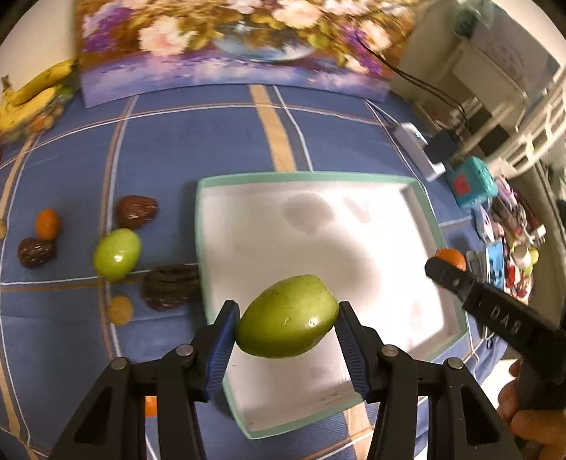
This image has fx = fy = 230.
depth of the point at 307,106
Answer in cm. 33.9 centimetres
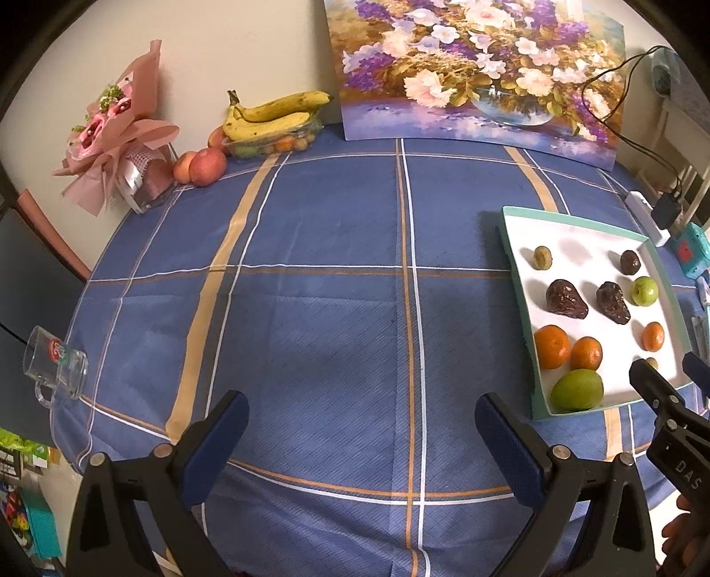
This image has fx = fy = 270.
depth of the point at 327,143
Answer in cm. 42.3 centimetres
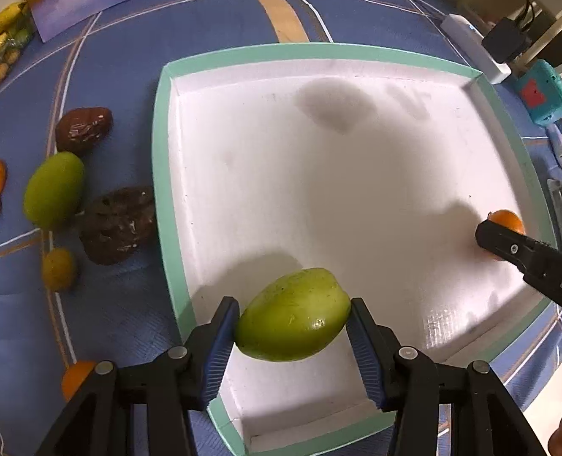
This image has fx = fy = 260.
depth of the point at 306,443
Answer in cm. 9.7 centimetres
